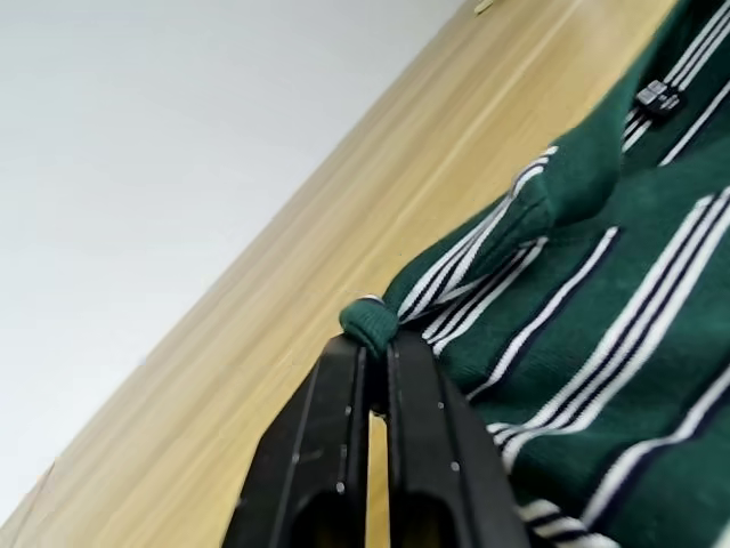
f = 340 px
Query: From where this photo was taken, how far away is the point at (493, 343) in mm? Don't use digits.
Result: ninety-two millimetres
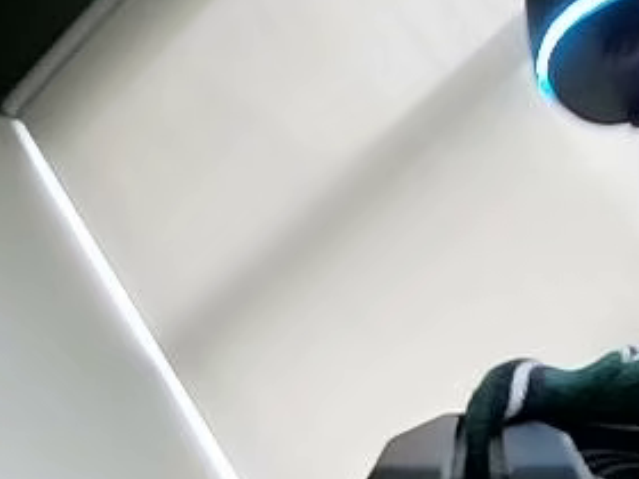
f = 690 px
Query: From where this photo was taken, how far away is the point at (478, 229) in mm? Don't use digits.
Result: one thousand two hundred fifty millimetres
